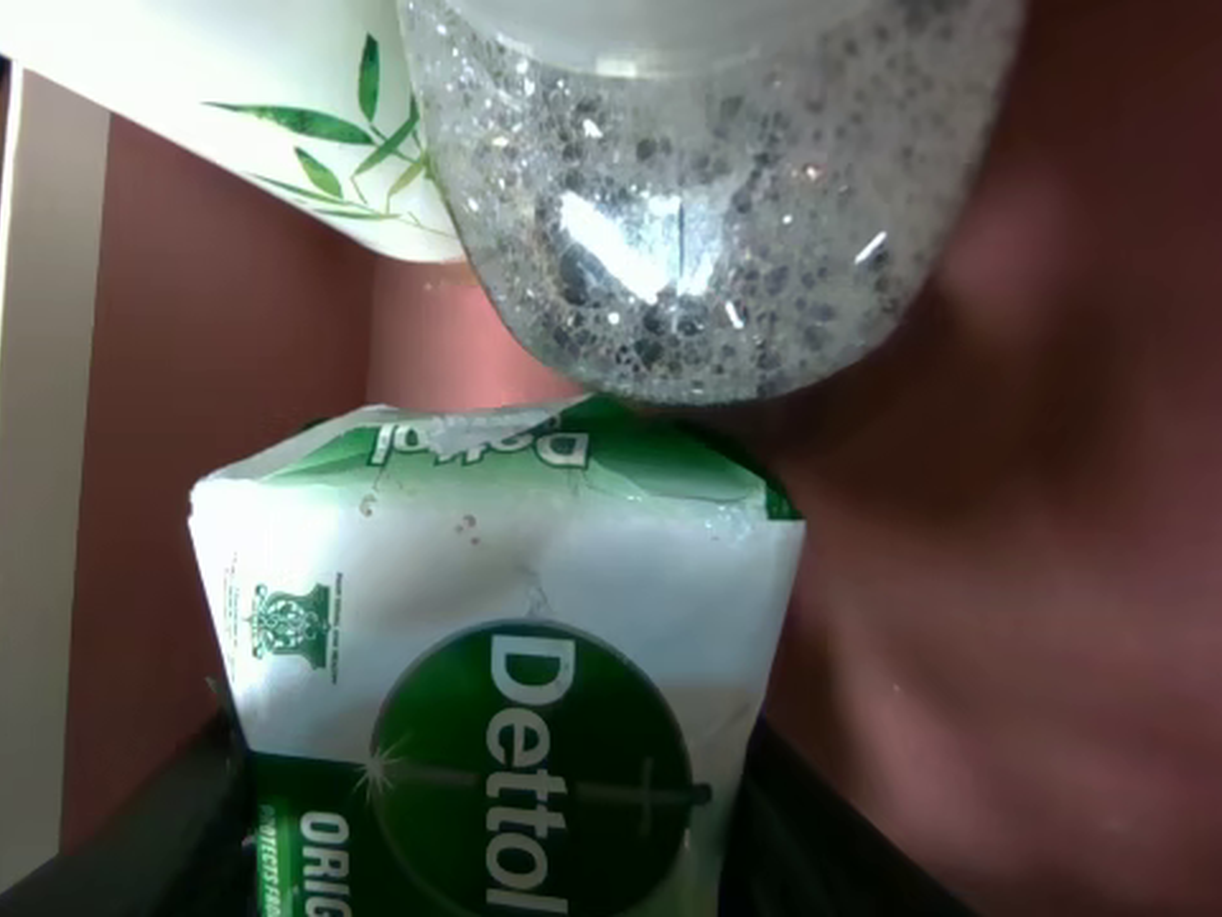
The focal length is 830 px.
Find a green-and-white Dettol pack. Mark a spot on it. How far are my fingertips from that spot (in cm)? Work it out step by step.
Where the fingertips would meet: at (492, 758), depth ~ 9.5 cm
Green-and-white Dettol pack: at (497, 576), depth ~ 6.9 cm
Ahead = object depth - fingertip depth = 6.9 - 9.5 = -2.6 cm
Right of the fingertips ~ 0.1 cm
Down from the fingertips ~ -2.5 cm
Total distance = sqrt(ahead**2 + right**2 + down**2) = sqrt((-2.6)**2 + 0.1**2 + (-2.5)**2) = 3.6 cm
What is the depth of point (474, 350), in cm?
17.1
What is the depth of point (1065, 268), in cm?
14.0
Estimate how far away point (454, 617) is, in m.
0.070
